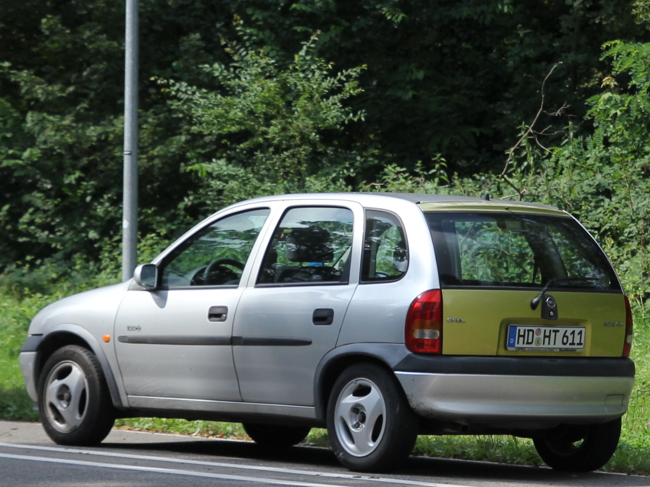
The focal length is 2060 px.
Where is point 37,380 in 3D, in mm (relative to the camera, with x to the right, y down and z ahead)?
(-2107, 1007, 15117)

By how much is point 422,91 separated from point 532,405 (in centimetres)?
2479

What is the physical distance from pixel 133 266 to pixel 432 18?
1768 centimetres

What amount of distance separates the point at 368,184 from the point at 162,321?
1675 cm

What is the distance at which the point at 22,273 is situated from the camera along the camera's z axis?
35.8m

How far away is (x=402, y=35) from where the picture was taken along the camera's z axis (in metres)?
36.9

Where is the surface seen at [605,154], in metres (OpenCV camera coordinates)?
(3.64, -1.16, 26.70)

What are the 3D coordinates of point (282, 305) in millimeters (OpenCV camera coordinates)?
(-256, 377, 12516)

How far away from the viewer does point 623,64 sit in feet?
82.1

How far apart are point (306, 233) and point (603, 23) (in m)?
21.1

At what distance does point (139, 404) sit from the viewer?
14055mm

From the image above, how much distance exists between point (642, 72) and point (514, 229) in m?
13.0

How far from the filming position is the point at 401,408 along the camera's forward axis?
37.2 feet

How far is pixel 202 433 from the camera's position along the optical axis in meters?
16.8

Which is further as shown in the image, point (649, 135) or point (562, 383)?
point (649, 135)

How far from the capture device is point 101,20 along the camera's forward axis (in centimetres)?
3703

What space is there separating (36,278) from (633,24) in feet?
35.7

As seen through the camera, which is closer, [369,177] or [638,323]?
[638,323]

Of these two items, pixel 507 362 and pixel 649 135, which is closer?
pixel 507 362

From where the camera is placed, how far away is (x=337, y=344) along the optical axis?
468 inches

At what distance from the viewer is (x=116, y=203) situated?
37.5 metres

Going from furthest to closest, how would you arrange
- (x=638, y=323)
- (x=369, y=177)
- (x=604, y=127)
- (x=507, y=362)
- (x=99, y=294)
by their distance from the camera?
(x=369, y=177) → (x=604, y=127) → (x=638, y=323) → (x=99, y=294) → (x=507, y=362)

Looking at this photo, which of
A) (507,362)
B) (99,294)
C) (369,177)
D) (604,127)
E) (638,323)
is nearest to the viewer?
(507,362)
